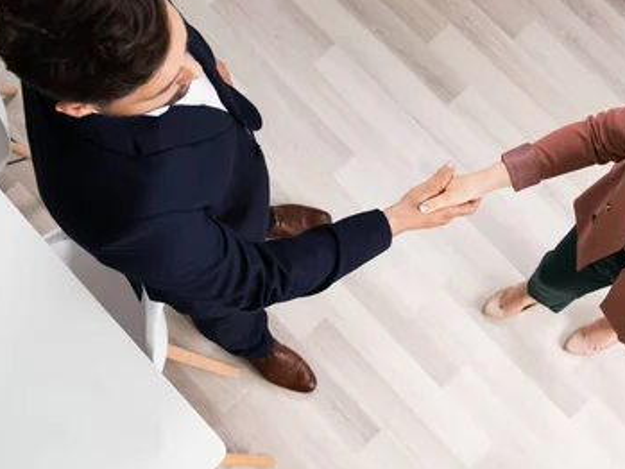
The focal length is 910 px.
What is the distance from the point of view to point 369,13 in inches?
107

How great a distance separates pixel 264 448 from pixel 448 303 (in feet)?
2.05

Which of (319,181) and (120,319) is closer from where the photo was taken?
(120,319)

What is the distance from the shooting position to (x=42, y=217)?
2635 mm

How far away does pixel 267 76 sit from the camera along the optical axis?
268cm

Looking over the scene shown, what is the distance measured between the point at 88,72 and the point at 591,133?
95 cm

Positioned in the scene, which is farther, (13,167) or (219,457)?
(13,167)

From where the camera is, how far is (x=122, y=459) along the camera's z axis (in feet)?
5.45

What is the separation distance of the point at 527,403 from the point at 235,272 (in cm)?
121

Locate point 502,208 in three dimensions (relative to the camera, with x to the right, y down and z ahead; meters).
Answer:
(0.54, -0.07, 2.54)

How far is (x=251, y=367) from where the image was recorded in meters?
2.49

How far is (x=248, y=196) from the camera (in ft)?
5.72

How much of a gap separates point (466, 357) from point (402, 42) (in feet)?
3.10

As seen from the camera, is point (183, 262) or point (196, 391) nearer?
point (183, 262)

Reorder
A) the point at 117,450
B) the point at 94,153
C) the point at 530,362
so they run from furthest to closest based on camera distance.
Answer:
the point at 530,362 → the point at 117,450 → the point at 94,153

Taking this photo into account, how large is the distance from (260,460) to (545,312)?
2.82ft

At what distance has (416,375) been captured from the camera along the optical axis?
2453 mm

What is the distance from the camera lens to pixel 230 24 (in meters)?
2.73

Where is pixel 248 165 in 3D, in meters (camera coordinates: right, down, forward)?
(-0.12, -0.13, 1.72)

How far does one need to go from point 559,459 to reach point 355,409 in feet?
1.82

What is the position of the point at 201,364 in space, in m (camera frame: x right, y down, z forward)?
(-0.27, 0.32, 2.32)

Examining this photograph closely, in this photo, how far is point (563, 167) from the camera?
1.74 m

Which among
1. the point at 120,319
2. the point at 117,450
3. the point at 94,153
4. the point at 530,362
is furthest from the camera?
the point at 530,362
